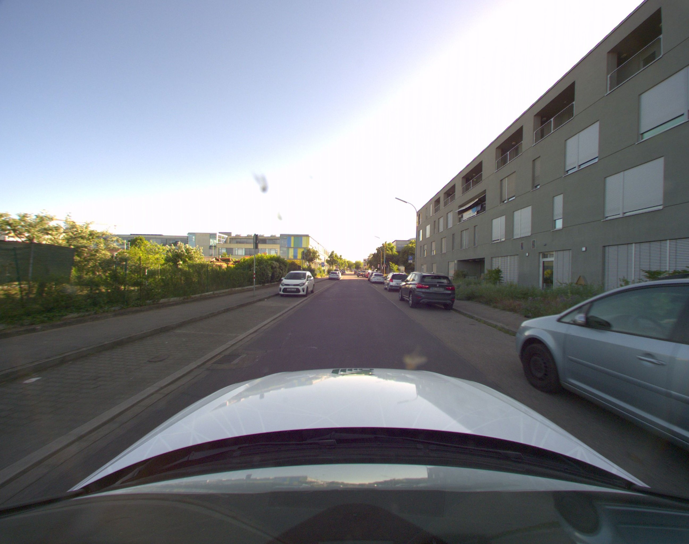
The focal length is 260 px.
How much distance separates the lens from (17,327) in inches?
202

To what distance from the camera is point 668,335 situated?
221 centimetres

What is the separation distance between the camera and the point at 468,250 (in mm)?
32425

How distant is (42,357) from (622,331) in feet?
24.6

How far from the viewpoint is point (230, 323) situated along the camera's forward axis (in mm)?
7528

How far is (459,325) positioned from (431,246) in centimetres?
4262

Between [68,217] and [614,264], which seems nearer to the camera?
[68,217]

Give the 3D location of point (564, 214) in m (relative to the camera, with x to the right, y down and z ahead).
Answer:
(14.82, -3.82, 17.78)

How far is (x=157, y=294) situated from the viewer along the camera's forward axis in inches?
341

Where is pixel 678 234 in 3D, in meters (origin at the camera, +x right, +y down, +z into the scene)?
(14.67, -1.58, 11.50)

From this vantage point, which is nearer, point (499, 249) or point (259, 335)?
point (259, 335)

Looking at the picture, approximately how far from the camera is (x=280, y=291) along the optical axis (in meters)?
17.0

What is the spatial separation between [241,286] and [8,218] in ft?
31.7

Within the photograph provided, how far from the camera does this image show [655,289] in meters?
2.40

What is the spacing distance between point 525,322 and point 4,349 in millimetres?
8322

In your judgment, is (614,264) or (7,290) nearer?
(7,290)

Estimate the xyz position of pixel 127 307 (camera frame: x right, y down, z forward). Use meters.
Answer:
(-6.58, 1.09, 7.64)

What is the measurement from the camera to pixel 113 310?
7185 millimetres

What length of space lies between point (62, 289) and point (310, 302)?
8.54m

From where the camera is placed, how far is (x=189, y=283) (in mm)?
10470

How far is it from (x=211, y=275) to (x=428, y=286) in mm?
10030

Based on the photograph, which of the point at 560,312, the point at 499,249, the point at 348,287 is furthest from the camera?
the point at 499,249

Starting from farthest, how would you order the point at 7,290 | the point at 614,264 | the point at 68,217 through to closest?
1. the point at 614,264
2. the point at 68,217
3. the point at 7,290
